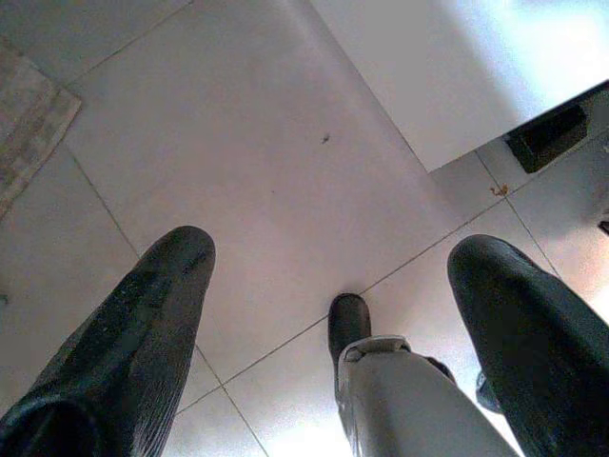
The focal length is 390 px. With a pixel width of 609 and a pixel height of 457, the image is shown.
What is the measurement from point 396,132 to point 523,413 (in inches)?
23.58

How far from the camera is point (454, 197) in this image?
632 millimetres

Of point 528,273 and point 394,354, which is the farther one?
point 394,354

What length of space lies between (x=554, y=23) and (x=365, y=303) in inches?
17.95

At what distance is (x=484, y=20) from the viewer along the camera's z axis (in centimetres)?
33.8

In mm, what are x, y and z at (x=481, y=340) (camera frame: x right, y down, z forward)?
(41, 27, 90)

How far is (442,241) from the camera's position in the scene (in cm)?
63.3

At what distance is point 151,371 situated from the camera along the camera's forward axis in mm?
65

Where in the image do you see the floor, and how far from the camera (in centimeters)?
(238, 143), 64.1 centimeters

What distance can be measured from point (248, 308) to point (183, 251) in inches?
22.26

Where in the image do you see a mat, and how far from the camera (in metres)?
[29,124], 0.657 metres

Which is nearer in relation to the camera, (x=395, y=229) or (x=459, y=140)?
(x=459, y=140)

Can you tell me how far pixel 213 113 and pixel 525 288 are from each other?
2.086ft

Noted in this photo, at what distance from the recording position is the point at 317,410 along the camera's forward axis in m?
0.63

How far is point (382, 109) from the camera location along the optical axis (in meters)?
0.64

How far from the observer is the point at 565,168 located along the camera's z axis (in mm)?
629

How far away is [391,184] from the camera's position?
0.63 meters

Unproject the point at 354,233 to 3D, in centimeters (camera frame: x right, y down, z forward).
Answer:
(7.5, 1.1, 63.3)
